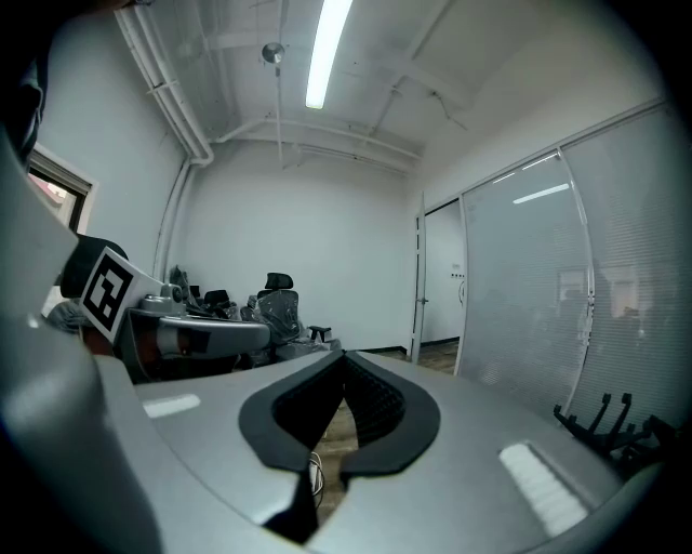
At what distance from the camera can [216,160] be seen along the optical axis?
1839mm

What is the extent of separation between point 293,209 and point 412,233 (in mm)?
1860

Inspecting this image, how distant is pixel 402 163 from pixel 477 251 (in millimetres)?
1963

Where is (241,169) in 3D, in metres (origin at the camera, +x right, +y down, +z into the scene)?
(-1.594, -1.589, 1.960)

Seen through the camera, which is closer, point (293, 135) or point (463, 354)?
point (463, 354)

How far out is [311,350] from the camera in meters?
1.473

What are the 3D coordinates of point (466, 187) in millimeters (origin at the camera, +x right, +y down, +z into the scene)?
(1347, -982, 1476)

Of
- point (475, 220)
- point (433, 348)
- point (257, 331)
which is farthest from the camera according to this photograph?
point (433, 348)

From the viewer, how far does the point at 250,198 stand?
2005mm

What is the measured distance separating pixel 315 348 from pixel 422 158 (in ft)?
10.169

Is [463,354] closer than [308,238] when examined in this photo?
Yes

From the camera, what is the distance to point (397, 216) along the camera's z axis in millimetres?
2593

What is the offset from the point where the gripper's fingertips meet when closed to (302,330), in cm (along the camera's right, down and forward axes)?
(-48.8, 56.3, 160.0)

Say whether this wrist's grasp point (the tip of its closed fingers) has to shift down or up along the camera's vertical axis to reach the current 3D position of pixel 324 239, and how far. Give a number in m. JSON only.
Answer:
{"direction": "up", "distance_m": 0.547}

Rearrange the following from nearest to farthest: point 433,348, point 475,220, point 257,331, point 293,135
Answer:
point 257,331, point 475,220, point 293,135, point 433,348

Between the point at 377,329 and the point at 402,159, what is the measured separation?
112.78 inches

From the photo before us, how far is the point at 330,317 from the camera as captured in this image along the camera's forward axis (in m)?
2.243

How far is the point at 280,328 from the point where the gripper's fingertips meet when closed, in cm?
153.8

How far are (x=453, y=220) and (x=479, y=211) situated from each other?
1.342 feet

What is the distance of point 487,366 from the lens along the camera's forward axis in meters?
1.168

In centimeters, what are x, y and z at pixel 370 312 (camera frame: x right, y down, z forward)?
(34.6, 56.5, 239.7)

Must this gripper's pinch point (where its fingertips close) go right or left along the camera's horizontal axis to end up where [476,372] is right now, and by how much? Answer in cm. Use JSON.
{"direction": "right", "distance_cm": 133.1}

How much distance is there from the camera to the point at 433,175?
199.5 centimetres

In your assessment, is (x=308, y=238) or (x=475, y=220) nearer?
(x=475, y=220)

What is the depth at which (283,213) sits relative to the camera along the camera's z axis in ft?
6.988

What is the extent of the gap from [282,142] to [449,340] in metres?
4.519

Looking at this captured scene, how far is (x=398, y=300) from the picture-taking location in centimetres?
253.3
